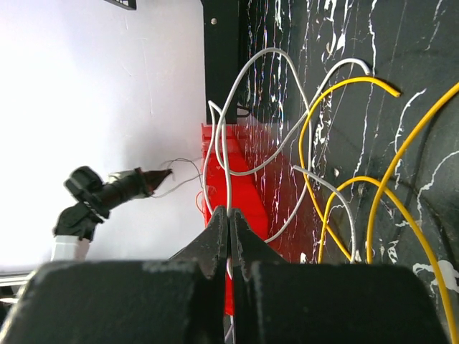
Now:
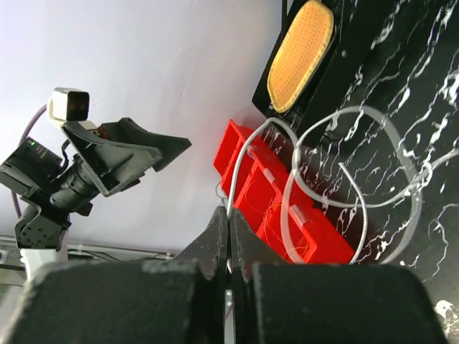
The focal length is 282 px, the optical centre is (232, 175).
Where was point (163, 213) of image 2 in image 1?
[179, 224]
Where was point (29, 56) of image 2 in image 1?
[25, 124]
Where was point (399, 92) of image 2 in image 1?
[263, 37]
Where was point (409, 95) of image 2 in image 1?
[267, 36]
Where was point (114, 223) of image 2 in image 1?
[141, 243]
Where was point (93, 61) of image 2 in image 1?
[69, 111]
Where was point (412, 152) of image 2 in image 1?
[274, 96]
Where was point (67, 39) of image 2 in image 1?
[45, 101]
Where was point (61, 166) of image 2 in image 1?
moved
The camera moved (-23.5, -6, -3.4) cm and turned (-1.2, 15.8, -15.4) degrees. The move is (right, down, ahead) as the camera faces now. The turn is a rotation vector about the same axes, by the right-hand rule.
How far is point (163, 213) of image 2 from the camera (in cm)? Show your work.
Match in image 1: (179, 224)
Lens distortion: small
With the camera's turn undone = (179, 224) rotated by (1.2, -15.8, 15.4) degrees = (81, 194)
Shift in x = 81 − 163 = -82 px
Pixels from centre = 81 − 232 = -151 px
Depth = (focal length × move right − pixels from centre × move ahead) ÷ shift = (282 × (-23.5) − (-151) × (-3.4)) ÷ (-82) = (-6627 − 513.4) ÷ (-82) = -7140.4 ÷ (-82) = 87.1 cm
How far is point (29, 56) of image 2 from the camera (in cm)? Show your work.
Match in image 1: (25, 124)
Lens distortion: small
With the camera's turn undone = (25, 124) rotated by (1.2, -15.8, 15.4) degrees = (-99, 20)
Shift in x = -99 − 29 = -128 px
Pixels from centre = -99 − 232 = -331 px
Depth = (focal length × move right − pixels from centre × move ahead) ÷ shift = (282 × (-23.5) − (-331) × (-3.4)) ÷ (-128) = (-6627 − 1125.4) ÷ (-128) = -7752.4 ÷ (-128) = 60.6 cm
